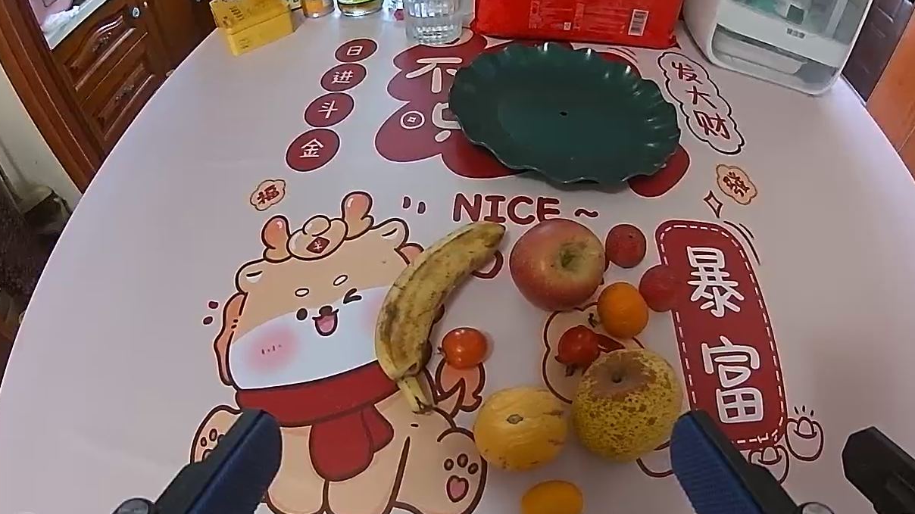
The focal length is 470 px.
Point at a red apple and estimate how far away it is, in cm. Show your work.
Location: (556, 263)
Edges: (525, 297), (592, 231)
Span in pixels = √((592 − 525)² + (297 − 231)²) = 94 px
Actual span ≈ 6.2 cm
Distance = focal length × actual span / span in pixels = 470 × 6.2 / 94 = 31.0 cm
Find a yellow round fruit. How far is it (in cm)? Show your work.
Location: (521, 428)
Edges: (474, 437), (569, 419)
Span in pixels = √((569 − 474)² + (437 − 419)²) = 97 px
Actual span ≈ 5.3 cm
Distance = focal length × actual span / span in pixels = 470 × 5.3 / 97 = 25.7 cm
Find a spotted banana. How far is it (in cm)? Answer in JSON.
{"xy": [427, 298], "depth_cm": 30.3}
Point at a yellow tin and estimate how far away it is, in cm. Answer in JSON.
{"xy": [252, 16], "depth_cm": 52.1}
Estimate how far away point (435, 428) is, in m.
0.285
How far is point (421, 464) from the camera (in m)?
0.272
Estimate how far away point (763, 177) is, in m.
0.421
